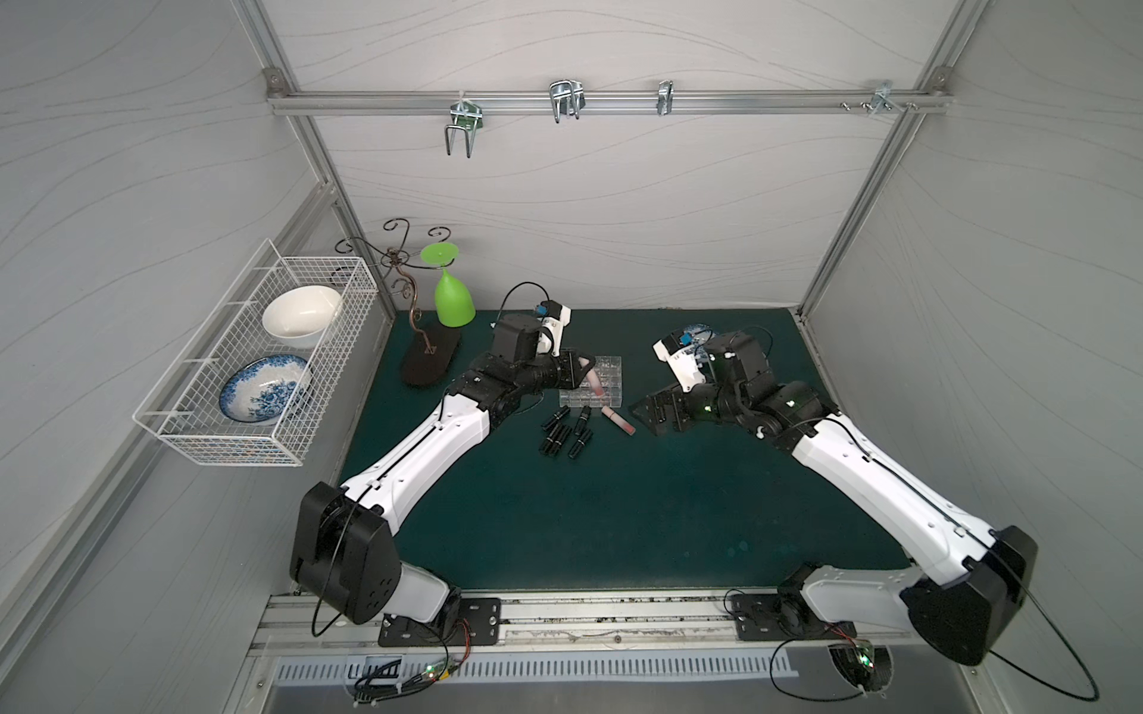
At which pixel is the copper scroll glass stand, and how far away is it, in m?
(428, 359), 1.114 m
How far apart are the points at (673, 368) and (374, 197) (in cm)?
79.3
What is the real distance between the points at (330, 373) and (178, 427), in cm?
18.4
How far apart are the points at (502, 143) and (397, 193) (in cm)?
28.0
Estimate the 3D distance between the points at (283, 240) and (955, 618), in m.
1.085
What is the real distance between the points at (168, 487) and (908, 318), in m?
1.310
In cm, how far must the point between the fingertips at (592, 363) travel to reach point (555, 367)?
11.4
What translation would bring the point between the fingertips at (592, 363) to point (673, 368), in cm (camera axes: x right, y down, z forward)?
12.2, 0.2, -12.9
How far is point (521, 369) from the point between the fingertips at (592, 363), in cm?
17.9
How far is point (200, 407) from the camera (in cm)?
60.3
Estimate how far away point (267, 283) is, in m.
0.731
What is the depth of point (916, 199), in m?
0.889
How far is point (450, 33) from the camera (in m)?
0.764
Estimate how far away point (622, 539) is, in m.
0.844
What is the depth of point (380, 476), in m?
0.458
